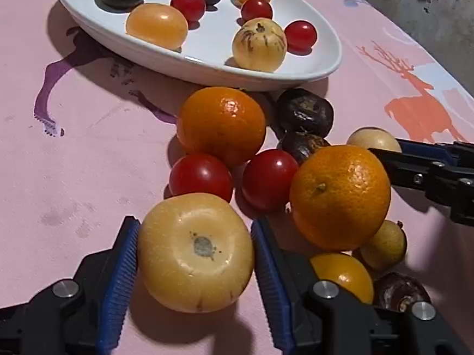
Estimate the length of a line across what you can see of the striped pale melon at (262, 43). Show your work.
Physical size ≈ 3.9 cm
Edges: (233, 39), (287, 48)
Size in pixels = √((287 − 233)² + (48 − 39)²) = 55 px
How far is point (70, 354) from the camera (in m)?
0.061
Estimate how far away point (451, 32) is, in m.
1.150
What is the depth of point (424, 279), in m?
0.156
